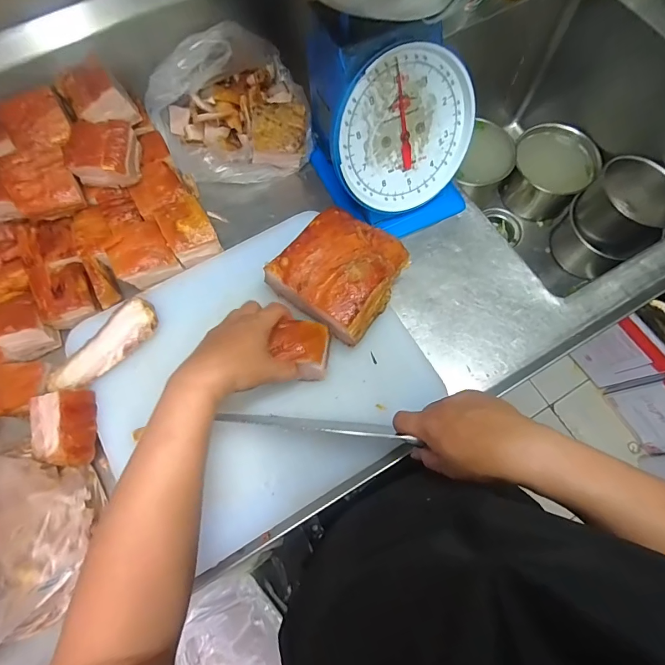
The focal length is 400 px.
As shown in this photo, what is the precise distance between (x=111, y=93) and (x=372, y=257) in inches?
16.74

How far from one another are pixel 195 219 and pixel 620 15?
88.8 cm

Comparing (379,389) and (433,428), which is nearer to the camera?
(433,428)

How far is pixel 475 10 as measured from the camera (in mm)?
753

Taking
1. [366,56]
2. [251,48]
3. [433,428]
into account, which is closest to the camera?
[433,428]

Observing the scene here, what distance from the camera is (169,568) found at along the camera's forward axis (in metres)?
0.304

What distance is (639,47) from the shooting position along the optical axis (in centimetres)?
76.5

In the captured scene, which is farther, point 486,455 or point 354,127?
point 354,127

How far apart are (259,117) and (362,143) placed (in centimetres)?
18.6

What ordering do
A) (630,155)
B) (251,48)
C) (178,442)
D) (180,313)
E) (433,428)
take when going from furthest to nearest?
1. (630,155)
2. (251,48)
3. (180,313)
4. (433,428)
5. (178,442)

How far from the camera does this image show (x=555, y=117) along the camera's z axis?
0.966 meters

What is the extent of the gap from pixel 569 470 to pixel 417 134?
0.434 meters

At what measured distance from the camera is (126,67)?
0.607 metres

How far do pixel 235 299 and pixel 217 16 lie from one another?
461 mm

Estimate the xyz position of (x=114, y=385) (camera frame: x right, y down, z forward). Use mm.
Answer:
(-271, 66, 495)

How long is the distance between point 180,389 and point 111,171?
1.151ft

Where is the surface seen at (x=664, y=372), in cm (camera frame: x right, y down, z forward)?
(88.6, 10.7, 106.5)

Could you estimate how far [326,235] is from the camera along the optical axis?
0.491 meters

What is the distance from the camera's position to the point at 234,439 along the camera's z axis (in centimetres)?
46.2

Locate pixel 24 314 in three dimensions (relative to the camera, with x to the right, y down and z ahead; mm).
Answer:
(-393, -23, 509)

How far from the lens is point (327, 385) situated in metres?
0.499

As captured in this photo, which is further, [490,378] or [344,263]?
[490,378]

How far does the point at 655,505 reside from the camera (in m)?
0.300
